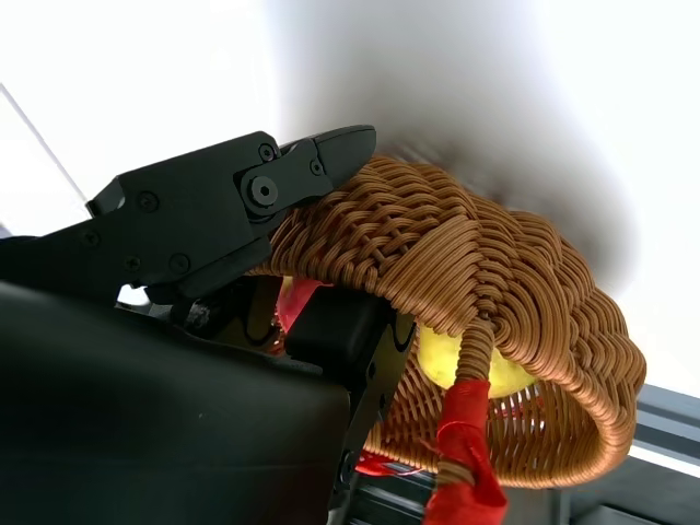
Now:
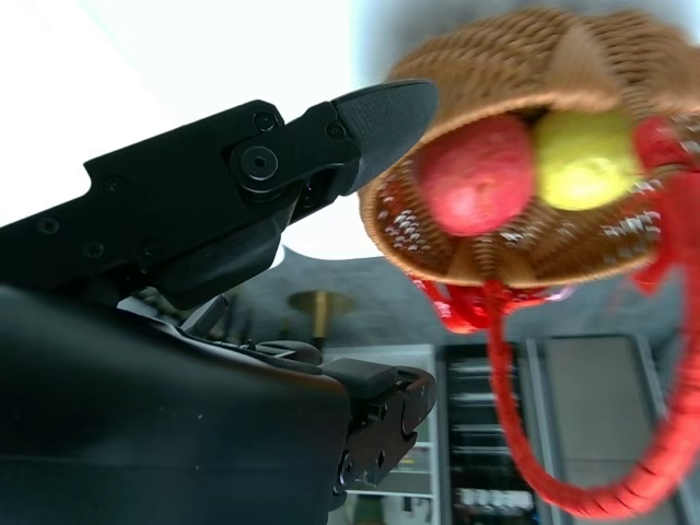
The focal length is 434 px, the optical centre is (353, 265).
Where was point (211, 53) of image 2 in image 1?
[76, 95]
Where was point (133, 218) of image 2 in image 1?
on the gripper
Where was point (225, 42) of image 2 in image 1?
[89, 91]
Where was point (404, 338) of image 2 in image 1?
hidden
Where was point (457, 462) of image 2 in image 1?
out of view
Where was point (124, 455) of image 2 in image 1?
on the gripper
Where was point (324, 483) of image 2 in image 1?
on the gripper
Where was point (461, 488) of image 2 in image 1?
out of view
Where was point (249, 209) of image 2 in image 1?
on the gripper
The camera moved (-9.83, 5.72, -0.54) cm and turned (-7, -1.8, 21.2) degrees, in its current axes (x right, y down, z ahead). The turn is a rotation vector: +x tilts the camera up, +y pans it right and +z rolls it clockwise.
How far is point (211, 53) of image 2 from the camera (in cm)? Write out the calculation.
Match in image 1: (76, 95)
Lens distortion: small
Without the rotation = (76, 95) rotated by (7, 1.8, -21.2) degrees = (31, 151)
Disparity in x = 31 - 211 = -180 px
Pixels from centre = 31 - 353 = -322 px
Depth = (focal length × move right - pixels from centre × move ahead) / disparity = (434 × (-9.83) - (-322) × (-0.54)) / (-180) = (-4266.22 - 173.88) / (-180) = -4440.1 / (-180) = 24.7 cm
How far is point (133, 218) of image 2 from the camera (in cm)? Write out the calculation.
Match in image 1: it moves with the camera, so can't triangulate
Depth ≈ 7.2 cm
